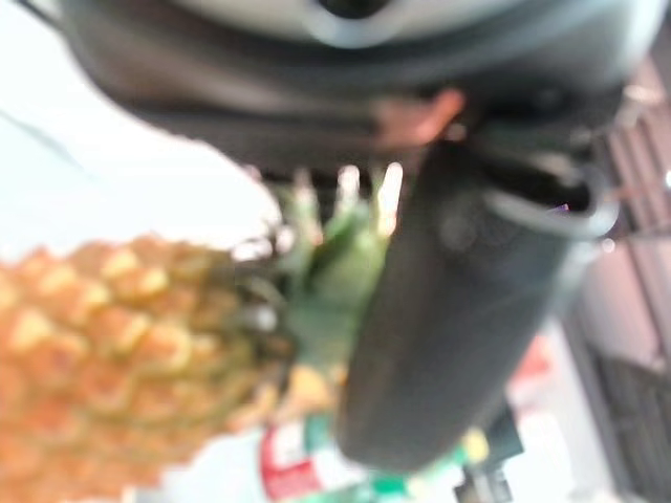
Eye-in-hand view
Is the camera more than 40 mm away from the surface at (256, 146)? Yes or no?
Yes.
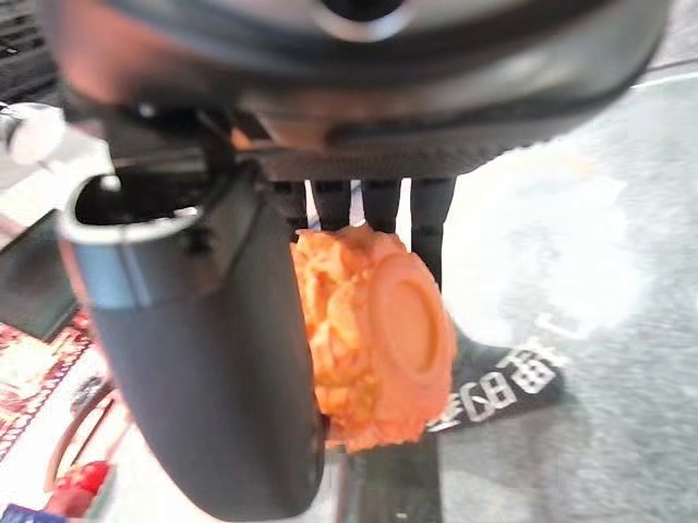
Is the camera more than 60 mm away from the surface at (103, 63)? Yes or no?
No.
